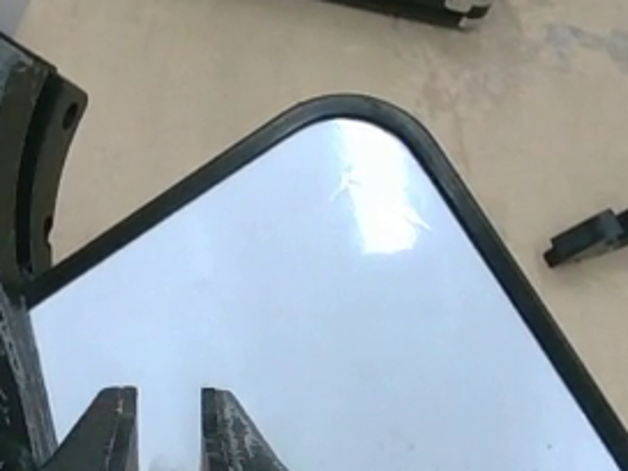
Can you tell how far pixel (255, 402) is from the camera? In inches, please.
I'd say 8.6 inches.

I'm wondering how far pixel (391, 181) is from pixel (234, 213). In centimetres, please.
Straight line: 3.9 centimetres.

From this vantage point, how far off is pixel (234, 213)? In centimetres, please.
Somewhere near 22.7 centimetres.

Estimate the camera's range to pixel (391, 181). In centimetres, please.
The depth is 22.4 centimetres.

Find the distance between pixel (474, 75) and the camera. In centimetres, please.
Estimated at 52.4 centimetres.

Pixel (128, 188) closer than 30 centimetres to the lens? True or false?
false

